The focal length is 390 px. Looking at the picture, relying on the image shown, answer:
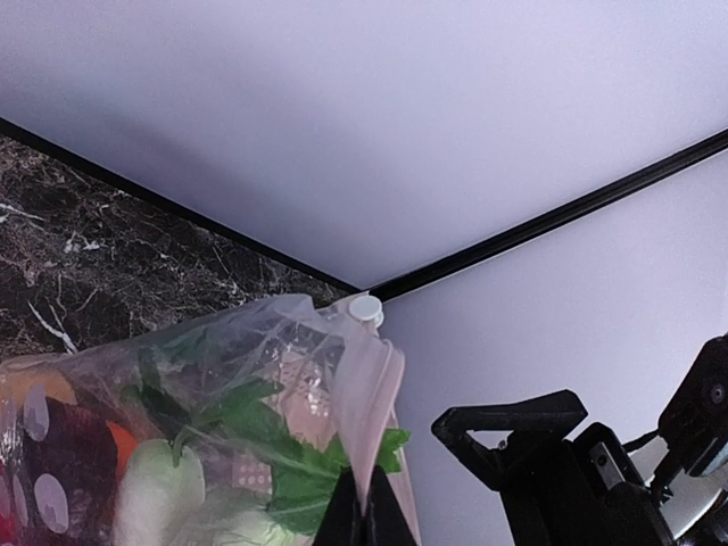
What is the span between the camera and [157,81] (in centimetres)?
32.8

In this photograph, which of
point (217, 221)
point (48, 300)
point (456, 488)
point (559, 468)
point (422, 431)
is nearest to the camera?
point (559, 468)

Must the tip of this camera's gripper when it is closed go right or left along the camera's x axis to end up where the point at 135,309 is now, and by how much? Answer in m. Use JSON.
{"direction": "left", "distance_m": 0.233}

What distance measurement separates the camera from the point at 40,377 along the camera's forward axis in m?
0.24

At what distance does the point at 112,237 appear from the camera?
0.37 m

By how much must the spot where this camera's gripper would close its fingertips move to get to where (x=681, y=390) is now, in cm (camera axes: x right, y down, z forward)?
(13.4, -0.6, 2.5)

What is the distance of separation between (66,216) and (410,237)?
22.26 inches

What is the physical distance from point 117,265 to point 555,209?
30.34 inches

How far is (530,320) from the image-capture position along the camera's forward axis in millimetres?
720

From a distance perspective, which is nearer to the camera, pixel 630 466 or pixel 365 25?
pixel 630 466

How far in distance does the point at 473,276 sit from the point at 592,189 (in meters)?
0.32

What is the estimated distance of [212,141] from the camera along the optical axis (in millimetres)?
422

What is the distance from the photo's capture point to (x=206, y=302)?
0.46m

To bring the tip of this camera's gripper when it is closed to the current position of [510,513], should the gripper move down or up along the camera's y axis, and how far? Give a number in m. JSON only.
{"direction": "down", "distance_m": 0.070}

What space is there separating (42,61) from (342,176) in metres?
0.41

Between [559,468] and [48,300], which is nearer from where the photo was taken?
[559,468]

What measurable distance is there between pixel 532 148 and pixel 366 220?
0.29 m

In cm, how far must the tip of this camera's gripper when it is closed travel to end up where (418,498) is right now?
75.7

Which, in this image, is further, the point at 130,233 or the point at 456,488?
the point at 456,488

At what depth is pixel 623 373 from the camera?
0.59 m

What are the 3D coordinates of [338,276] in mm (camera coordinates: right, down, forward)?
(-33, 4, 805)

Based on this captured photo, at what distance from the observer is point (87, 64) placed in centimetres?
28.0

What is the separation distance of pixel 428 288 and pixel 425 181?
333 mm

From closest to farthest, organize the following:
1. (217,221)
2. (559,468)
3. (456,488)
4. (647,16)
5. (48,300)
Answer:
(559,468) < (48,300) < (647,16) < (217,221) < (456,488)

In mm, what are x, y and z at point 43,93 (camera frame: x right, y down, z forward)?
(-322, -188, 285)

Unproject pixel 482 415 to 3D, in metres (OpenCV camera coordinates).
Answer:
(0.053, 0.058, 0.149)

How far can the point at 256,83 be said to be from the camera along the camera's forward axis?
0.37m
